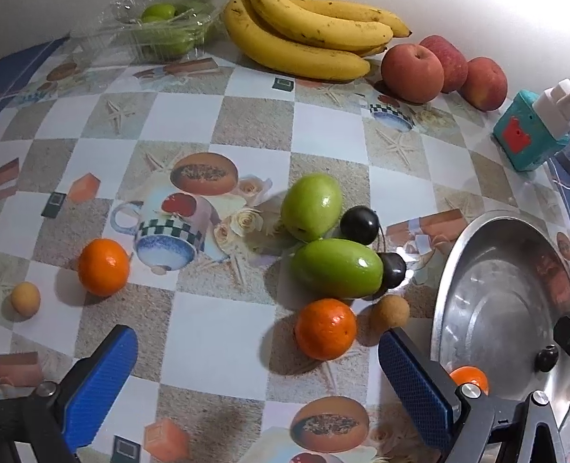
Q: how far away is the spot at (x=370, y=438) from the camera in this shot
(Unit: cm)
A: 15.3 cm.
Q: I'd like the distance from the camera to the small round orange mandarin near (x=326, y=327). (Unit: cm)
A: 15.2 cm.
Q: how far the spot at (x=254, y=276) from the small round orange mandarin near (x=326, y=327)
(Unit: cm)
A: 6.2 cm.
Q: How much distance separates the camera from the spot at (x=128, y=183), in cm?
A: 20.6 cm.
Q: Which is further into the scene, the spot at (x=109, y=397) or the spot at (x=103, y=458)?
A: The spot at (x=103, y=458).
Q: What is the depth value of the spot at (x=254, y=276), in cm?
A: 19.0 cm.
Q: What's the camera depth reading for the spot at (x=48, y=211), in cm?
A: 18.6 cm.
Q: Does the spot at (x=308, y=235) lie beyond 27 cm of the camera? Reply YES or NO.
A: NO.
